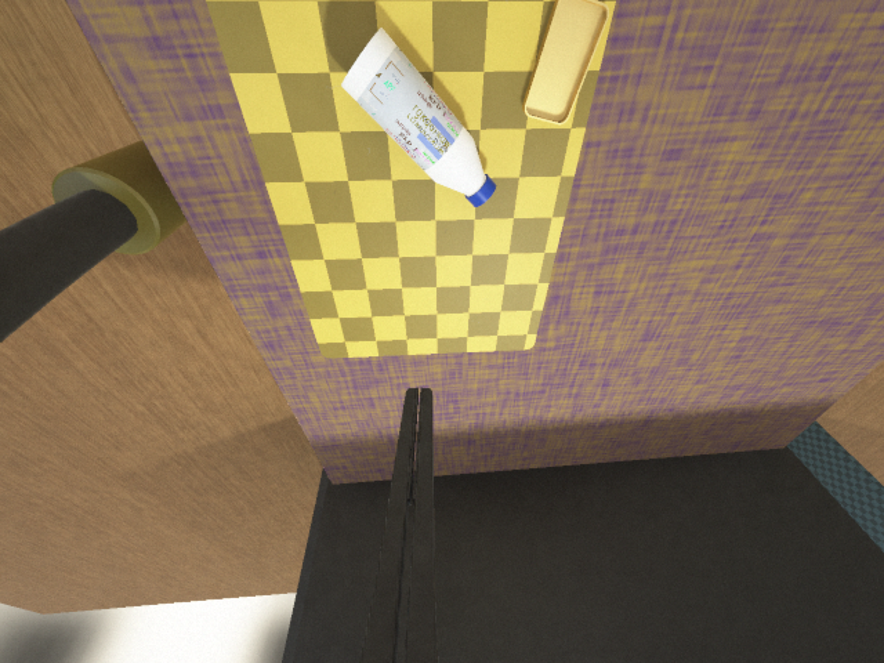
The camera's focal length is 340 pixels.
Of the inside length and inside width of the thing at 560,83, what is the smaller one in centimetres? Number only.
4
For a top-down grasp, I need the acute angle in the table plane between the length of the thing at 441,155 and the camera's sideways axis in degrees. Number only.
46
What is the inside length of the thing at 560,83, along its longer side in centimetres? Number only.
8
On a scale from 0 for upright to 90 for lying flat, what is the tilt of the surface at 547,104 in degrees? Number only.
90
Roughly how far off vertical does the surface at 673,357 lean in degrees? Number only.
90
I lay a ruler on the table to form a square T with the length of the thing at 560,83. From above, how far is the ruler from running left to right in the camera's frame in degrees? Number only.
17
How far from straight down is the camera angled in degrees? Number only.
41
